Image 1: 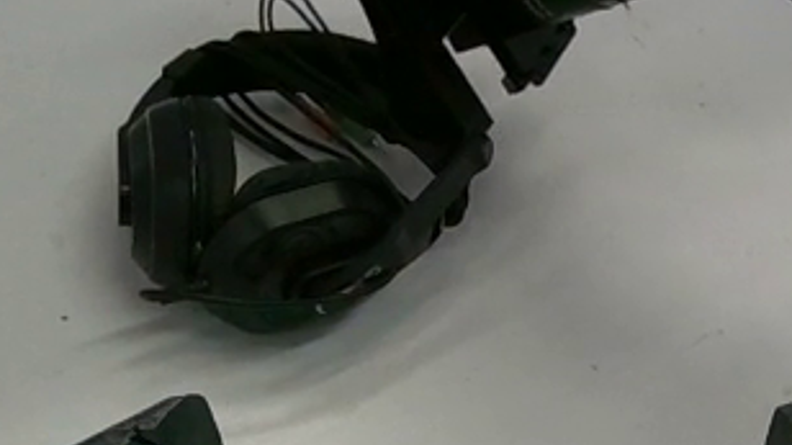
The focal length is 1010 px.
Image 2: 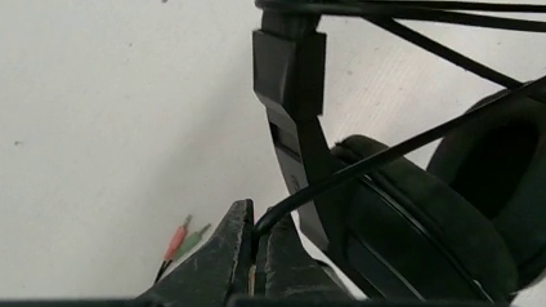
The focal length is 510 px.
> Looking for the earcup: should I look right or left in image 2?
right
